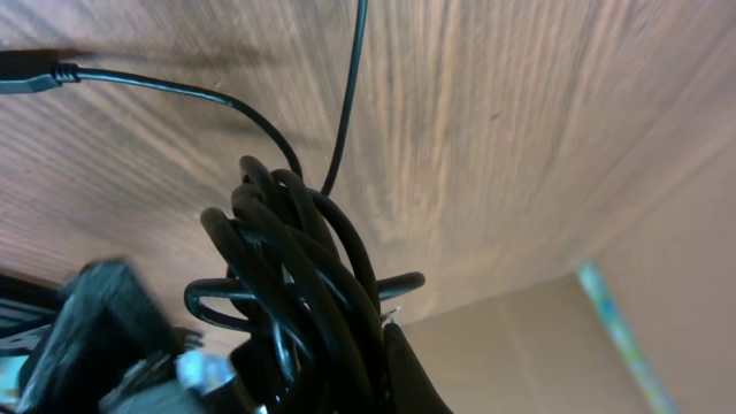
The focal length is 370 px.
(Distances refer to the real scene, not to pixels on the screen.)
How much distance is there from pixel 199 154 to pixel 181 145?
0.52 inches

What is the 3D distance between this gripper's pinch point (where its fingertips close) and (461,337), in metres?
0.854

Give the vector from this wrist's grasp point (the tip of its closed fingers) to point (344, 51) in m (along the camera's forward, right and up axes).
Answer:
(0.105, -0.012, 0.118)

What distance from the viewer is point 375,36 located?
0.646 feet

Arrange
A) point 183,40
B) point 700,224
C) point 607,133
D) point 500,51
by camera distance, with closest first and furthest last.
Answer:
point 183,40
point 500,51
point 607,133
point 700,224

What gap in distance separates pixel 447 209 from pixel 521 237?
0.212m

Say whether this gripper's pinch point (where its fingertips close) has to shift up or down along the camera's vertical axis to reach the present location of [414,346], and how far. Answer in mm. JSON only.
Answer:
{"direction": "down", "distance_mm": 295}

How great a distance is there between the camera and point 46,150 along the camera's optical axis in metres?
0.206

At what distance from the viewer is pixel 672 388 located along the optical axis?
0.699 m

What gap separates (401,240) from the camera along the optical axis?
0.447 metres

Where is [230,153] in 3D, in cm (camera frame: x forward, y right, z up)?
(24.6, -9.1, 3.6)

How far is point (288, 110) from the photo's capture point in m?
0.227

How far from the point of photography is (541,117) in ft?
0.990

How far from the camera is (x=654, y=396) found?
75.4 cm

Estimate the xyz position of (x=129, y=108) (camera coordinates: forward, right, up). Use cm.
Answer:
(19.7, -12.7, 5.3)

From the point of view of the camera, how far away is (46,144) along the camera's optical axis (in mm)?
202

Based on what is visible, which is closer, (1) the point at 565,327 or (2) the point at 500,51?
(2) the point at 500,51

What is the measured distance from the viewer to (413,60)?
0.715 feet

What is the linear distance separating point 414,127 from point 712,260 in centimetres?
54.7

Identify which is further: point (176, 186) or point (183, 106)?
point (176, 186)

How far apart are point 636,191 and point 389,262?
0.357 metres

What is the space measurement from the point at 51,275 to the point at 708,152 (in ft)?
2.369

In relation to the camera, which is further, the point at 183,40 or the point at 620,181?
the point at 620,181

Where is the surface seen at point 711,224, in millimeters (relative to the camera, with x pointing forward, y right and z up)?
(517, 478, -24)

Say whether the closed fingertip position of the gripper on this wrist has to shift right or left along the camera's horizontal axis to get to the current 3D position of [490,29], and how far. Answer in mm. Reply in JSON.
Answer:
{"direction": "right", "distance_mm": 70}

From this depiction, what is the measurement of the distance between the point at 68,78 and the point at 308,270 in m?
0.172

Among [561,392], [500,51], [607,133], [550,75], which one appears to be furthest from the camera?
[561,392]
